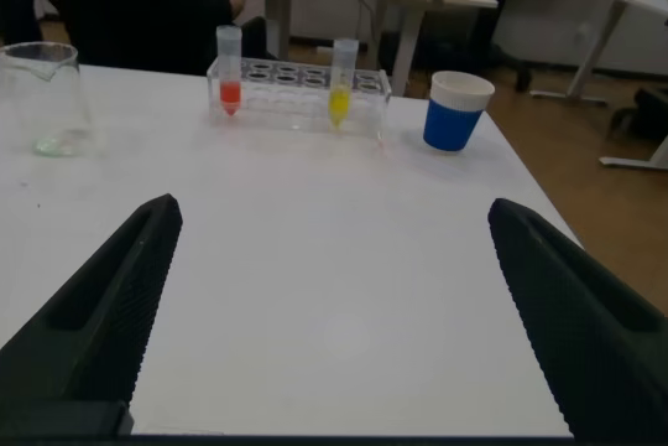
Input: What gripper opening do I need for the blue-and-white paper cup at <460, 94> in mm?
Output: About 62 mm.
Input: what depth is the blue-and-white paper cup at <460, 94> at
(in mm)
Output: About 482 mm.
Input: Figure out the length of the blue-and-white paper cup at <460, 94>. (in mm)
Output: About 101 mm.
